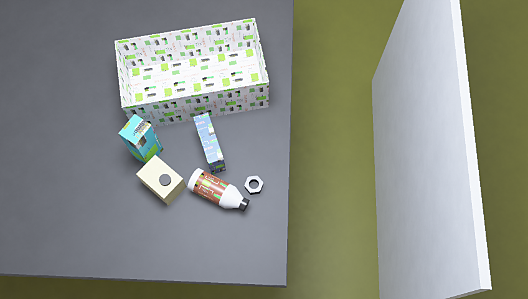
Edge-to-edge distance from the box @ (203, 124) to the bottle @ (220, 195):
0.007 m
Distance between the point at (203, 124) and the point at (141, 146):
0.150 m
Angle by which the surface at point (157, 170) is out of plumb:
90 degrees
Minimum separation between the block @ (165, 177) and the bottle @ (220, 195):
0.012 m
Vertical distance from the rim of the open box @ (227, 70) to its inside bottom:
0.128 m
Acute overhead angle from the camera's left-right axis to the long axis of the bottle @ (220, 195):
28 degrees
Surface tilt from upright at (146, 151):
0 degrees
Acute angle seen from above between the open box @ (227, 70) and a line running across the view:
11 degrees
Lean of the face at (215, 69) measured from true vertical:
90 degrees
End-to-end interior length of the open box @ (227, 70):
0.327 m
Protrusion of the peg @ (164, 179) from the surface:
0.009 m
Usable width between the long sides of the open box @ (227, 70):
0.170 m
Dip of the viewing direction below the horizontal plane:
69 degrees
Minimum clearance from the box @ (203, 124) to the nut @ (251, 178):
0.058 m
